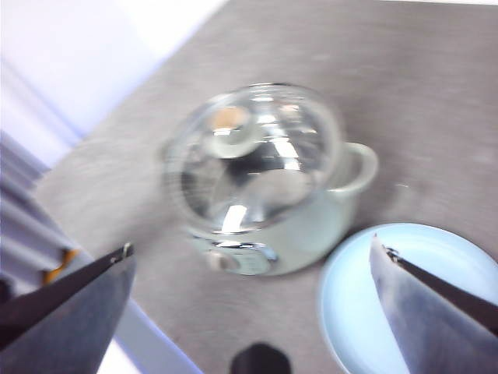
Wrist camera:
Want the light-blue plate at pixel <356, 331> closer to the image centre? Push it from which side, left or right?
right
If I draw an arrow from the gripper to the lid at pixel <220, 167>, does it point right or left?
left
